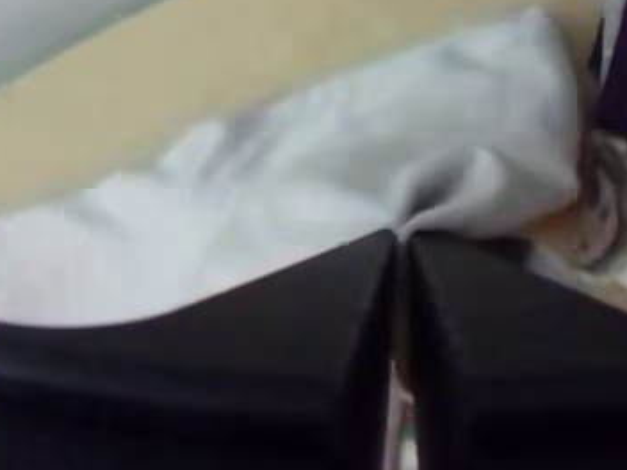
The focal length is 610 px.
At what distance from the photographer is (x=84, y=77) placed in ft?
1.16

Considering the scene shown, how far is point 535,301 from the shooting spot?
65 mm

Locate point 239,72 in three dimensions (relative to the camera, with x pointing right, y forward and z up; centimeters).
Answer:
(-3.8, 29.5, 7.9)

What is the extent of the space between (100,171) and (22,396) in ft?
0.98

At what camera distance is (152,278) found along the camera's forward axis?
0.853 ft

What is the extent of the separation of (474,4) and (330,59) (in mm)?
70

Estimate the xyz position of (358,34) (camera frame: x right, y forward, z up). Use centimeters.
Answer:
(2.0, 26.8, 9.1)

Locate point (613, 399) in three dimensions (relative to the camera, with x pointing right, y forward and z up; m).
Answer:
(0.020, 0.038, -0.012)

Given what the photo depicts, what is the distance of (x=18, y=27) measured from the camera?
0.40m

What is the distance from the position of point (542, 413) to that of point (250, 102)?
263 mm

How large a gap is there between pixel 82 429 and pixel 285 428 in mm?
16

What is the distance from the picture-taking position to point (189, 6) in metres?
0.33

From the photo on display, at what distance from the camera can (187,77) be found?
31.1 centimetres

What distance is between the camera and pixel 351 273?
8.2 centimetres

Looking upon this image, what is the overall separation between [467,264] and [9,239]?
0.30m

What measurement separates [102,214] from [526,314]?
253 mm

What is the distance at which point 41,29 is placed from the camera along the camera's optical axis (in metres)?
0.40

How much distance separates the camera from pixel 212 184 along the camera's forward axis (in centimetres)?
25.0
